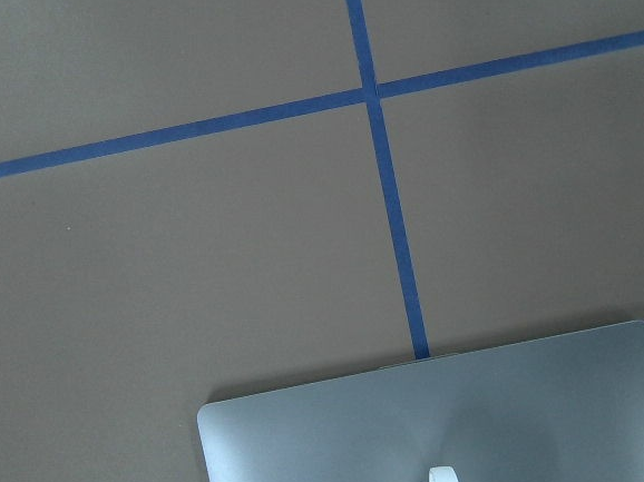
From the lens, the spot at x=252, y=37 is about 356 mm away.
The estimated depth of the spot at x=143, y=158 from the camera is 362 mm.
The z-distance from the camera to the spot at x=5, y=376 is 372 mm.
Between the spot at x=252, y=37 and the spot at x=201, y=115, the distance is 64 mm.
The direct distance between the spot at x=612, y=382 and the spot at x=22, y=82 works out to 453 mm.
In the real scene, the spot at x=143, y=158 and the spot at x=442, y=126 are separated by 208 mm, point to point.
